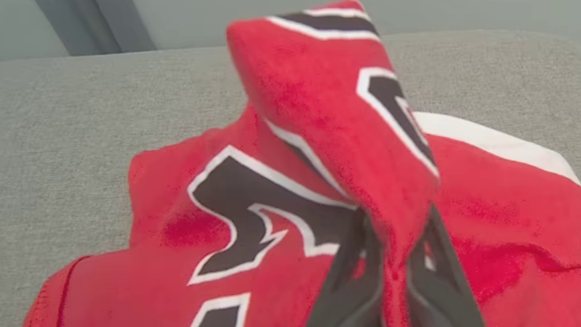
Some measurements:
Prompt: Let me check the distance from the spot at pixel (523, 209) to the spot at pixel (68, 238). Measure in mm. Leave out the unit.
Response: 224

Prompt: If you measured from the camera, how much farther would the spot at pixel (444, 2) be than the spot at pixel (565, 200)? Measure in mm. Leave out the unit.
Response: 415

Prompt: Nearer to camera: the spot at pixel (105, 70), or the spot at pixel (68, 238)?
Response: spot at pixel (68, 238)

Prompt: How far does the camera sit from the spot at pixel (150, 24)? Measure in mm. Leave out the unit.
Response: 700

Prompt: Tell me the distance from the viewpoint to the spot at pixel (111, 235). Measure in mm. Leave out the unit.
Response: 265

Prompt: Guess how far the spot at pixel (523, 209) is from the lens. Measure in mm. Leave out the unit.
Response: 210

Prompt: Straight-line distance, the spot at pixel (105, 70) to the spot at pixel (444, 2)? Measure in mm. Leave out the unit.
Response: 452

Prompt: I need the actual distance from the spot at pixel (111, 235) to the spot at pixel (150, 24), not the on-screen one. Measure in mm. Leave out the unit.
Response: 498

